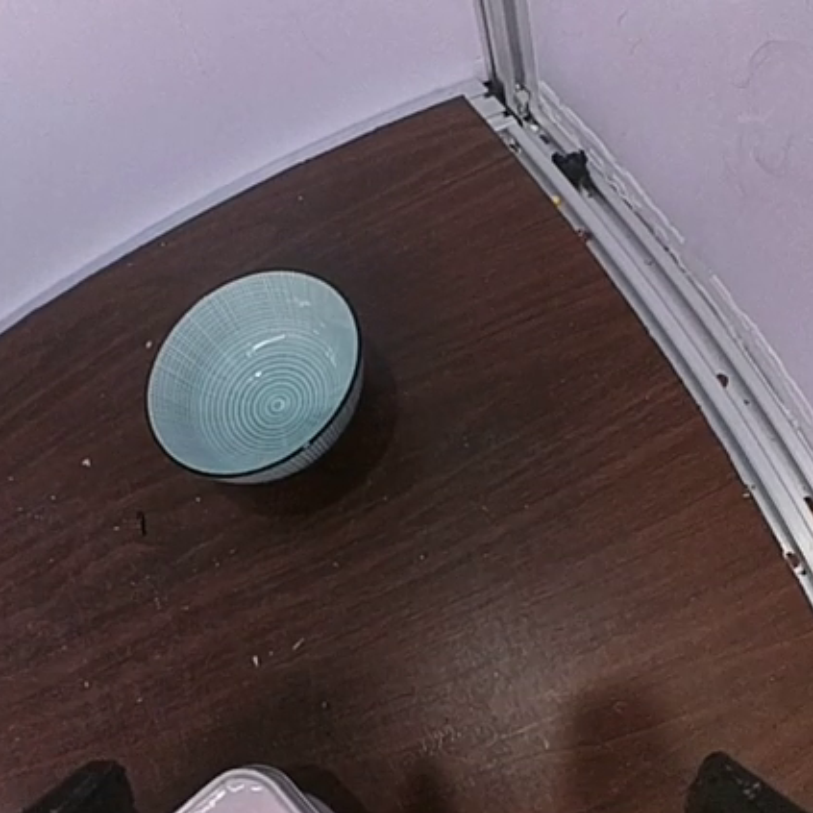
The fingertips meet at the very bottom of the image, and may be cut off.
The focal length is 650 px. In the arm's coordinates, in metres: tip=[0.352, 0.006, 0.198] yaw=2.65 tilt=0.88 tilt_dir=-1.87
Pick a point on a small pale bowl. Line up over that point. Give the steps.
Small pale bowl: pixel (258, 373)
Going straight down, the gripper lands at: (509, 764)
Offset right in the image ≈ -0.113 m
Offset up in the image ≈ 0.194 m
Image right, in the arm's axes = (cos(yaw), sin(yaw)) = (cos(2.65), sin(2.65)) = (-0.882, 0.472)
Image up, in the arm's axes = (-sin(yaw), cos(yaw)) = (-0.472, -0.882)
Move = offset right × image right + offset up × image up = -0.113 × (-0.882, 0.472) + 0.194 × (-0.472, -0.882) = (0.008, -0.224) m
Goal = tip + move = (0.352, 0.006) + (0.008, -0.224) = (0.360, -0.218) m
Distance to move = √(0.008² + (-0.224)²) = 0.224 m
Lined up already (within 0.02 m)? 0.224 ≥ 0.02, so no
